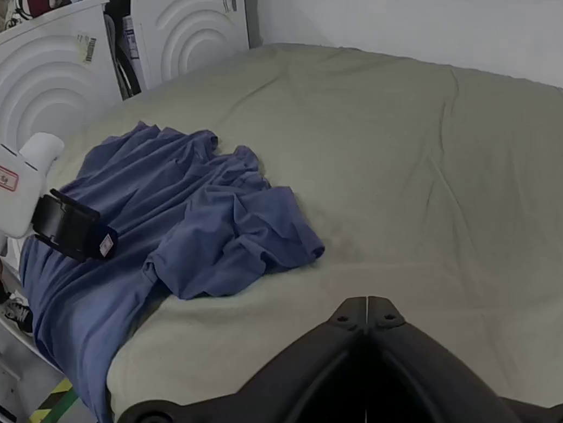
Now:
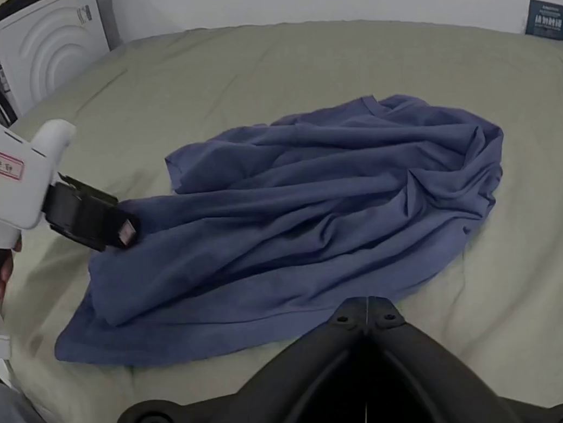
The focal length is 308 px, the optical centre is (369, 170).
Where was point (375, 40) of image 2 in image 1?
[556, 110]
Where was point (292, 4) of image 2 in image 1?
[455, 46]
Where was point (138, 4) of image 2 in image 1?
[286, 8]
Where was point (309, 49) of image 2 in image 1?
[497, 107]
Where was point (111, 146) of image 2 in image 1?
[295, 169]
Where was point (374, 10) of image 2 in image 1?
[536, 71]
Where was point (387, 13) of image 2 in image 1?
[547, 77]
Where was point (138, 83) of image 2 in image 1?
[307, 96]
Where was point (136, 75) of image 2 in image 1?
[299, 85]
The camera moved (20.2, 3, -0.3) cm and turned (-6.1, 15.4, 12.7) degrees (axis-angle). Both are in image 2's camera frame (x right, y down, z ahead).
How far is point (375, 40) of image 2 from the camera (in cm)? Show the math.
In image 1: (556, 110)
Lens distortion: too large to triangulate
Depth by eye: about 72.7 cm
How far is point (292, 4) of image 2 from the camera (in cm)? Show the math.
In image 1: (455, 46)
Lens distortion: too large to triangulate
Depth by eye: about 102.1 cm
